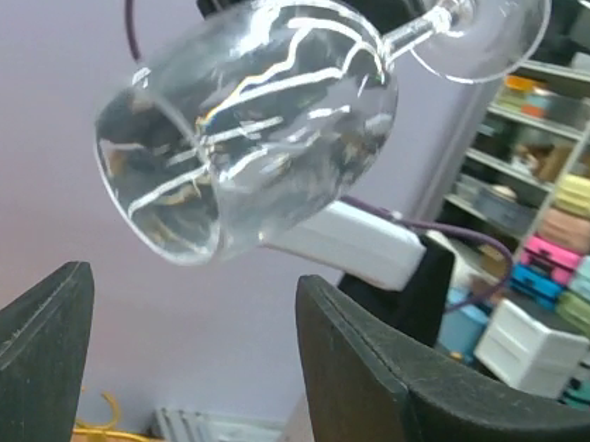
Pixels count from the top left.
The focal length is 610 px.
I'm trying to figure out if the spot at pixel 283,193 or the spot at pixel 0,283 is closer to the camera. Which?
The nearer one is the spot at pixel 283,193.
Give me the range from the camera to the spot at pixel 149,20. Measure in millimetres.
I'd estimate 710 millimeters.
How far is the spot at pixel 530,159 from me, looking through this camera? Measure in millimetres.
It's 4699 millimeters away.
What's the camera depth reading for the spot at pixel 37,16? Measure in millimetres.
About 660 millimeters.
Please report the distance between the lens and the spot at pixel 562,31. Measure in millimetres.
Around 4944 millimeters.
